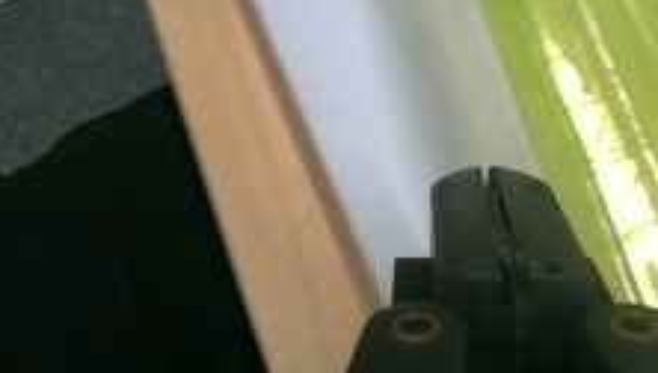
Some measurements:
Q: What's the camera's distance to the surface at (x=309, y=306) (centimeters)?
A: 15.9 centimeters
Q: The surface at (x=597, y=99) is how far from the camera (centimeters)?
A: 16.7 centimeters
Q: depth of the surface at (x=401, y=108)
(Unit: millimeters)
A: 167 millimeters
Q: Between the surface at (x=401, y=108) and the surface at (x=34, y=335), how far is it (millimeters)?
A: 154 millimeters
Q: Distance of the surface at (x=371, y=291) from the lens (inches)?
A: 6.1 inches
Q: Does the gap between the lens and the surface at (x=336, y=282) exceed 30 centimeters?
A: nope
